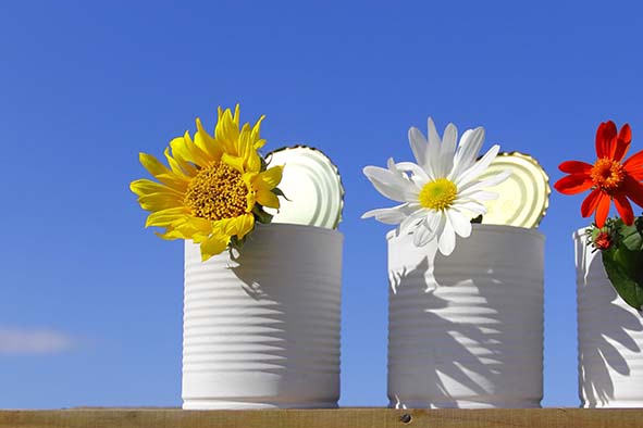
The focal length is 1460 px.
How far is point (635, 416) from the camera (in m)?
0.86
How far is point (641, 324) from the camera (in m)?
0.89
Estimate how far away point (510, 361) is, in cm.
89.6
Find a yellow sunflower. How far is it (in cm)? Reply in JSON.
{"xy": [210, 185], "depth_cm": 90.2}
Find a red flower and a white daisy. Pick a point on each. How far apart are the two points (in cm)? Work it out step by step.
Red flower: pixel (613, 176), depth ≈ 88.8 cm
White daisy: pixel (436, 186), depth ≈ 90.5 cm
Gap in the image plane ≈ 10.7 cm
Depth gap = 90.5 - 88.8 = 1.7 cm
Distance = sqrt(gap in the image plane^2 + depth gap^2) = sqrt(10.7^2 + 1.7^2) = 10.8 cm
